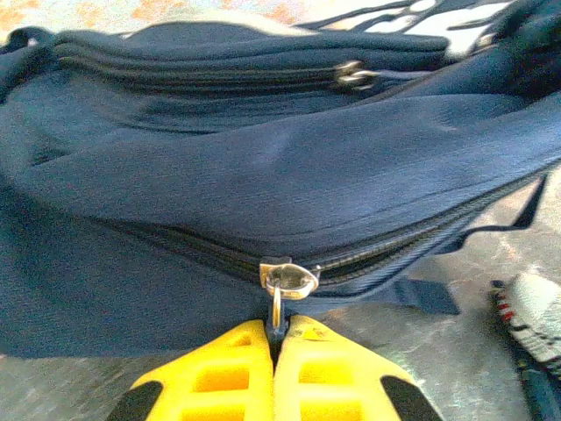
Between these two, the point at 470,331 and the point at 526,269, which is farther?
the point at 526,269

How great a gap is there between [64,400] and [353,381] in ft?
0.489

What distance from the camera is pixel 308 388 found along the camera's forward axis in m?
0.060

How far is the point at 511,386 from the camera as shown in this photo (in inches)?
8.48

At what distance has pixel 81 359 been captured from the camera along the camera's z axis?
164mm

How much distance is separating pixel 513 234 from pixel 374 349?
21.5 cm

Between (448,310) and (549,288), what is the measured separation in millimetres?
62

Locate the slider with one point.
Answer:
[289,277]

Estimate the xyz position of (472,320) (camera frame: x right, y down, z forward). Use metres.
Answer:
(0.139, 0.078, 0.243)

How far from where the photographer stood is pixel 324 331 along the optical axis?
0.270ft

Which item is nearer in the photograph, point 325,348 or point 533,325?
point 325,348

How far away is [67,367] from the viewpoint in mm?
161

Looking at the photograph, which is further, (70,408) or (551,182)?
(551,182)

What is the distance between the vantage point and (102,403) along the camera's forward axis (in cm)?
15.5

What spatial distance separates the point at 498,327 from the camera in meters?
0.245

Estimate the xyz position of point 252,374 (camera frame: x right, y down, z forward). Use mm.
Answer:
(-5, 32, 66)

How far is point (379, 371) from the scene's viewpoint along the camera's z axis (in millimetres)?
64
